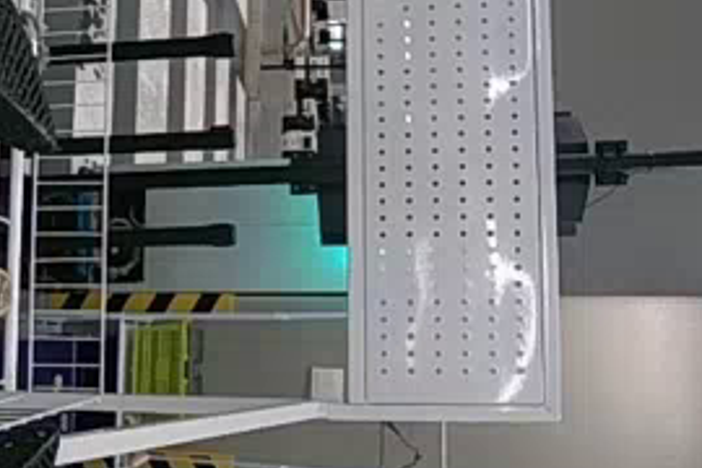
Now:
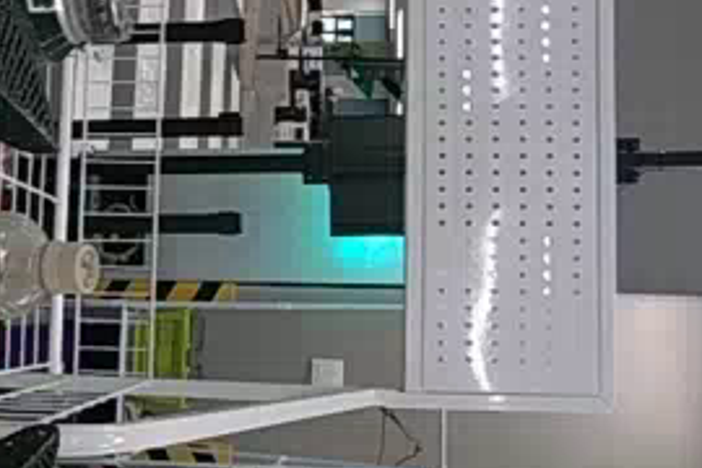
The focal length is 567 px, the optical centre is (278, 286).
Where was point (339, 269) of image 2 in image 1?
[329, 278]
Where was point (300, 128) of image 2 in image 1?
[308, 137]
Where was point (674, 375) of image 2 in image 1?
[680, 378]
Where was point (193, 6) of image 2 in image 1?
[195, 19]
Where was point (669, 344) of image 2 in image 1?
[674, 346]
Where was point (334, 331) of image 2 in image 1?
[333, 340]
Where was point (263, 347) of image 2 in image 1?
[263, 357]
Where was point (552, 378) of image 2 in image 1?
[496, 387]
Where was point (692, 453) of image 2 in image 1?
[697, 457]
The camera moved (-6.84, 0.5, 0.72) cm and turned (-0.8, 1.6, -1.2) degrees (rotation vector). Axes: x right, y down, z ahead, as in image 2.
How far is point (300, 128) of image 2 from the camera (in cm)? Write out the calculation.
Match in image 1: (308, 137)
Lens distortion: small
Without the rotation = (308, 137) rotated by (0.8, -1.6, 1.2) degrees = (295, 129)
Disparity in x = 295 − 300 = -5 px, too small to triangulate
Depth by eye ≈ 842.9 cm
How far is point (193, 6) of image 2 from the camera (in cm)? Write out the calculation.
Match in image 1: (195, 19)
Lens distortion: small
Without the rotation = (195, 19) rotated by (0.8, -1.6, 1.2) degrees = (184, 6)
Disparity in x = 184 − 193 = -9 px, too small to triangulate
Depth by eye ≈ 439.9 cm
